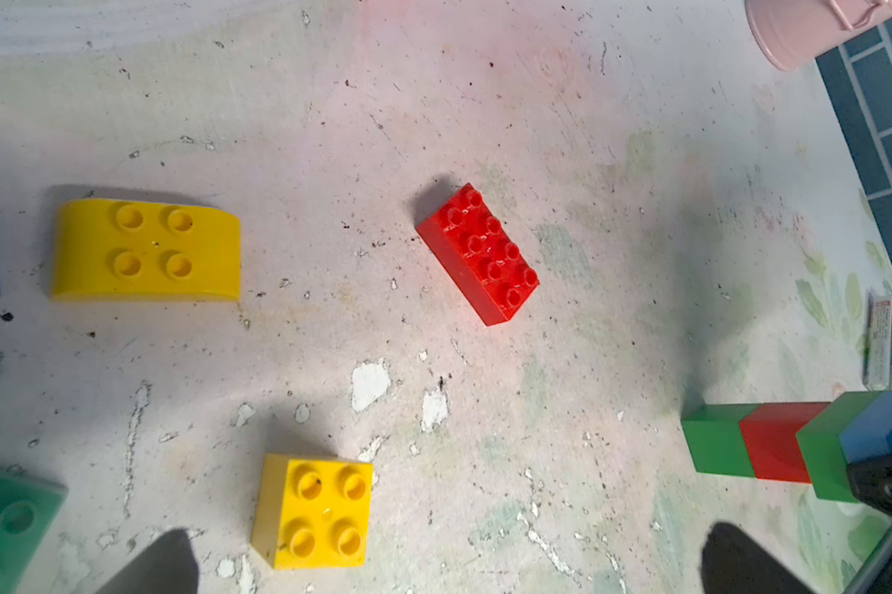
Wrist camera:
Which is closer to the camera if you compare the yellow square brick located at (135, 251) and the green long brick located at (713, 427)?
The yellow square brick.
